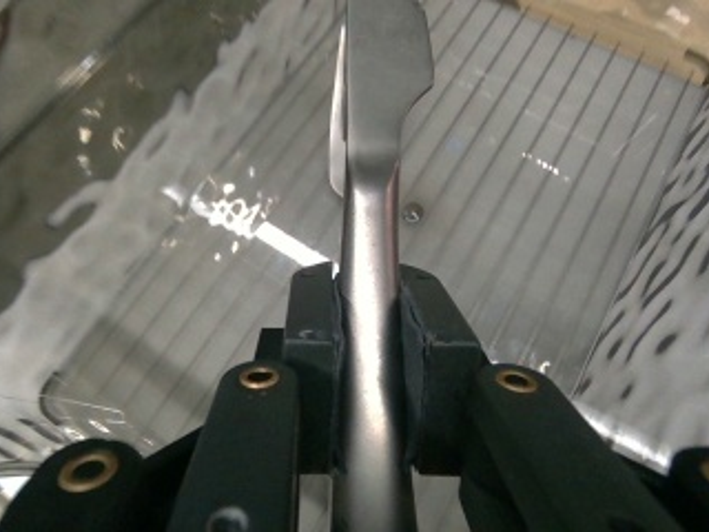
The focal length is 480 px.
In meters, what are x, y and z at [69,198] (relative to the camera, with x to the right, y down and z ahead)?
(-0.077, -0.018, 0.124)

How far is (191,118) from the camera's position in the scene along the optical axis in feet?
0.51

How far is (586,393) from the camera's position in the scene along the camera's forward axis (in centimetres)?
15.3

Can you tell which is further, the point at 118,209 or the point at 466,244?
the point at 466,244

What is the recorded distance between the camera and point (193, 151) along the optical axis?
0.548 feet

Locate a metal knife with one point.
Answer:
(373, 167)

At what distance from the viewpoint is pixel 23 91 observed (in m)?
0.13

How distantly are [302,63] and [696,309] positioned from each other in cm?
16.2

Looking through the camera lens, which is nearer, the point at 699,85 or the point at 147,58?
the point at 147,58

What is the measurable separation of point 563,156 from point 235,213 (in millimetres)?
127

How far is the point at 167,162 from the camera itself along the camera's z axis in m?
0.16

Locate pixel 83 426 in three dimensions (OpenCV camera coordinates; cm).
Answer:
(-8.9, 5.3, 15.0)

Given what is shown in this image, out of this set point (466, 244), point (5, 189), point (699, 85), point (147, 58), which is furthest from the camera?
point (699, 85)

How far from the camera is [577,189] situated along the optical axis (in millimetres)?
186

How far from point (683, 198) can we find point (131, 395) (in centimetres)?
19.4

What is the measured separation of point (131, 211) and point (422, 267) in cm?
10.0

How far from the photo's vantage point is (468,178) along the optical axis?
0.19m

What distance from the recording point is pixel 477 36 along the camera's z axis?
211 mm
